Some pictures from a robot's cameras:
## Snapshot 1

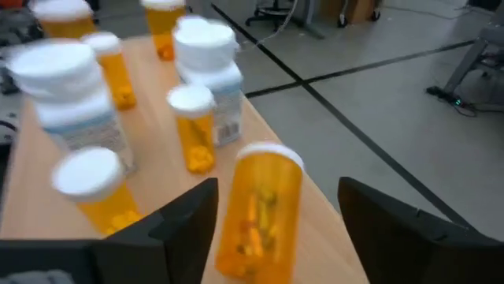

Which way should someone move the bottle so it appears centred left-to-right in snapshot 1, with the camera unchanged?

right

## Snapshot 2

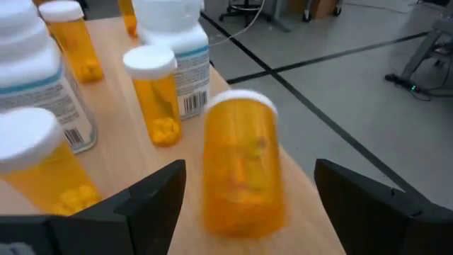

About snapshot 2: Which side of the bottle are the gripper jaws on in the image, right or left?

right

